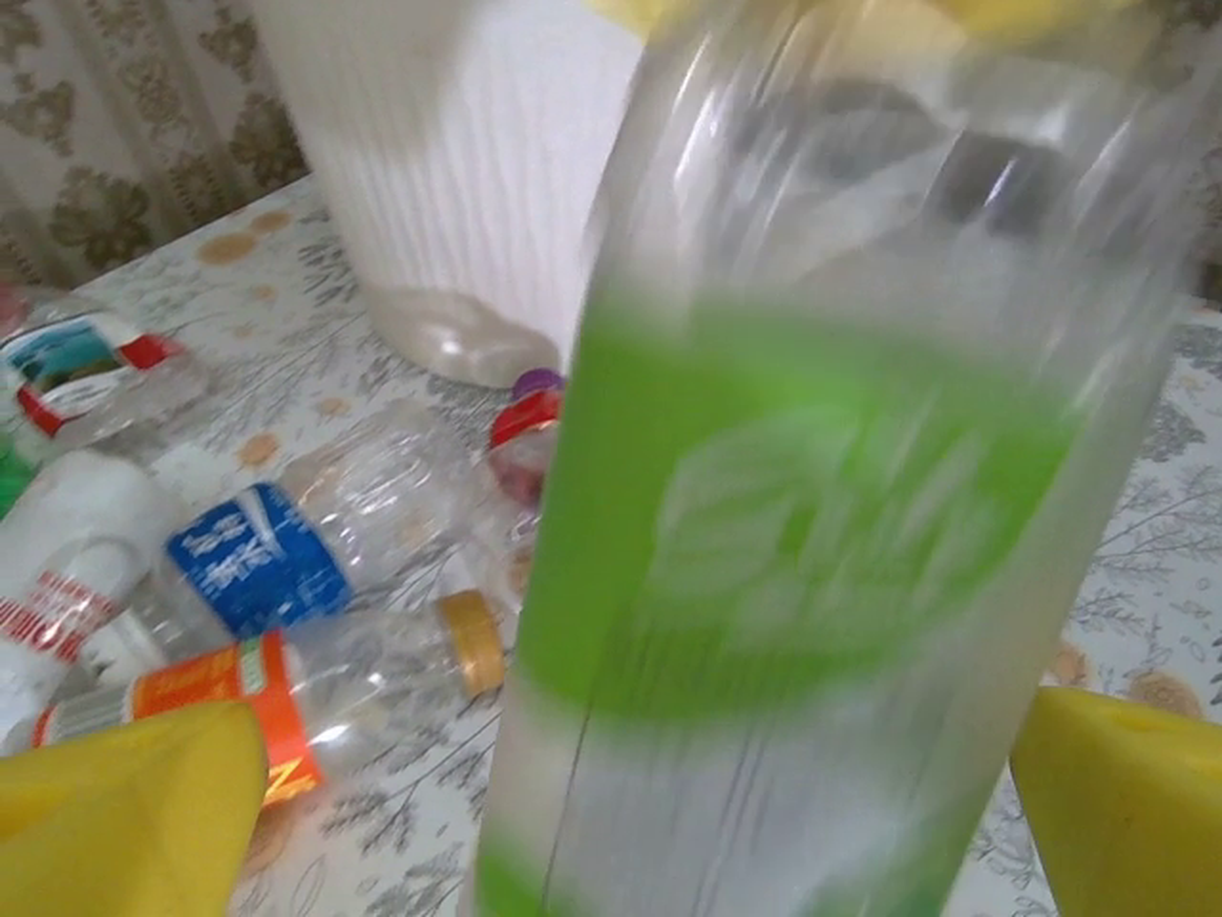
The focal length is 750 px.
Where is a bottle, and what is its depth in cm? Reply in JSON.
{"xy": [337, 688], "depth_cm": 26.0}
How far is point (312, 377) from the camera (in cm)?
43.6
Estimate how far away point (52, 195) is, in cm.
48.3
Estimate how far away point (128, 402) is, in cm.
37.9
